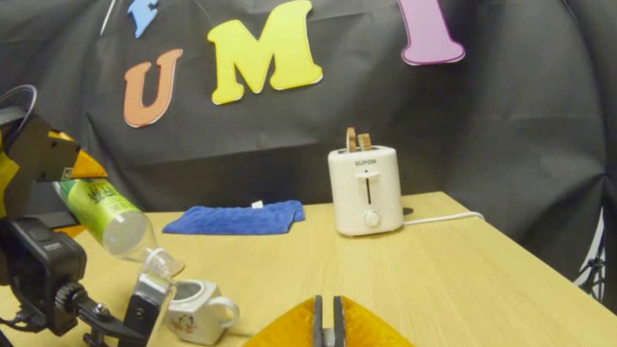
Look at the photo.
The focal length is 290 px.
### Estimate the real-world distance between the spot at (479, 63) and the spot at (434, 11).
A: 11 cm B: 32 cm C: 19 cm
C

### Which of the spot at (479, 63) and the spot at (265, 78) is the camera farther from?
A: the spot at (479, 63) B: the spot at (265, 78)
B

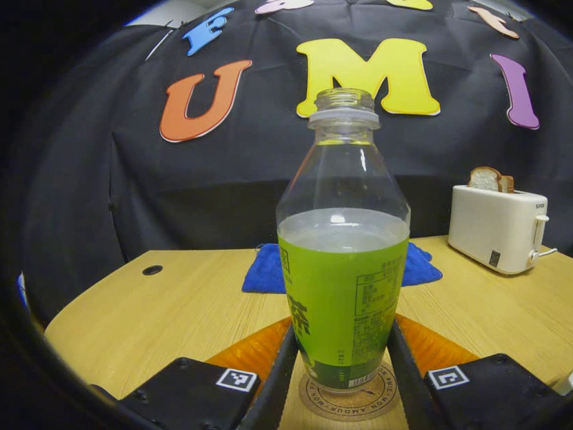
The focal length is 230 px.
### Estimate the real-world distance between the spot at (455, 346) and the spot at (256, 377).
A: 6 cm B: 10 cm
B

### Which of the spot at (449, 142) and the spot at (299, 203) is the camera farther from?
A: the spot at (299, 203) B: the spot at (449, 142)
B

